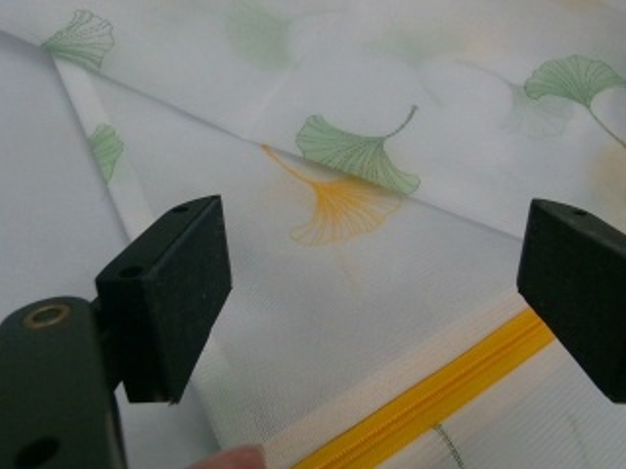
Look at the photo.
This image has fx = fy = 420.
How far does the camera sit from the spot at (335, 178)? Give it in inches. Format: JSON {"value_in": 6.4}
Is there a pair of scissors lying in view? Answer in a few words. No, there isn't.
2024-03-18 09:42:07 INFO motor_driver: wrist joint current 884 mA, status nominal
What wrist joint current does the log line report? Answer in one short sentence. The log line reports a wrist joint current of 884 mA.
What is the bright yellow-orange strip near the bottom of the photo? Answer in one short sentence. It is a zipper on a piece of sheer mesh fabric.
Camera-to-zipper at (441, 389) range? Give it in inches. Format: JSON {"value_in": 4.8}
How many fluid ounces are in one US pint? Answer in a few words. 16 US fluid ounces
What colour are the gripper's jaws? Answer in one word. Black
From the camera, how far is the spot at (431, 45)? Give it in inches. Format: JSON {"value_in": 8.1}
